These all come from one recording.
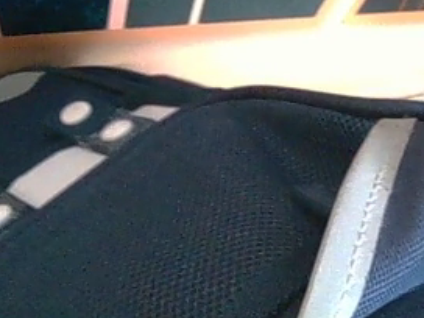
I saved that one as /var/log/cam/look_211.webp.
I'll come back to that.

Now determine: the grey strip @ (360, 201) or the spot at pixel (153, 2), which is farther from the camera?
The spot at pixel (153, 2)
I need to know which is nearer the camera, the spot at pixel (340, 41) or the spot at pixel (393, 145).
The spot at pixel (393, 145)
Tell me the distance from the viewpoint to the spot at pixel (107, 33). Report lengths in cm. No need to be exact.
Roughly 38 centimetres
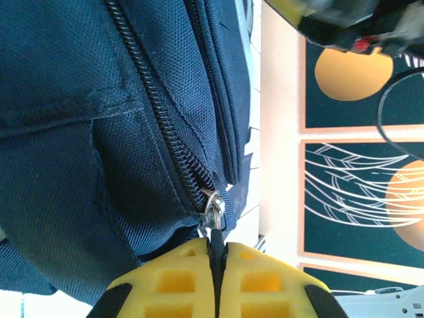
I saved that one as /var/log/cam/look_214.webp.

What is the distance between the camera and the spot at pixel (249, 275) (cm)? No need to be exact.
Roughly 7 centimetres
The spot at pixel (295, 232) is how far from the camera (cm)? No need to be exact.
Roughly 75 centimetres
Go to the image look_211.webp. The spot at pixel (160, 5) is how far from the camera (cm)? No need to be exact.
Roughly 38 centimetres
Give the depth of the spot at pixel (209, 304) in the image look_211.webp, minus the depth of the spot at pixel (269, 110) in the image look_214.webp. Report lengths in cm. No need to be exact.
-64 centimetres
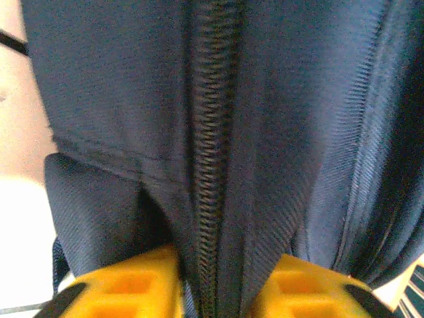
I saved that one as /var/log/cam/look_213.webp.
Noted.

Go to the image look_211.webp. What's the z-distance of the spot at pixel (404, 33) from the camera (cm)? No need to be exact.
Roughly 55 centimetres
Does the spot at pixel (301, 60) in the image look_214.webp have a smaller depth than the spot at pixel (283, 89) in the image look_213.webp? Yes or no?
No
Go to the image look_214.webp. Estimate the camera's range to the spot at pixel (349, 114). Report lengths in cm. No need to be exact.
Roughly 69 centimetres
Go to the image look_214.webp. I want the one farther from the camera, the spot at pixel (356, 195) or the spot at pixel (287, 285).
The spot at pixel (356, 195)
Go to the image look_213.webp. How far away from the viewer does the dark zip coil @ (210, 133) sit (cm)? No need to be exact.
Roughly 6 centimetres
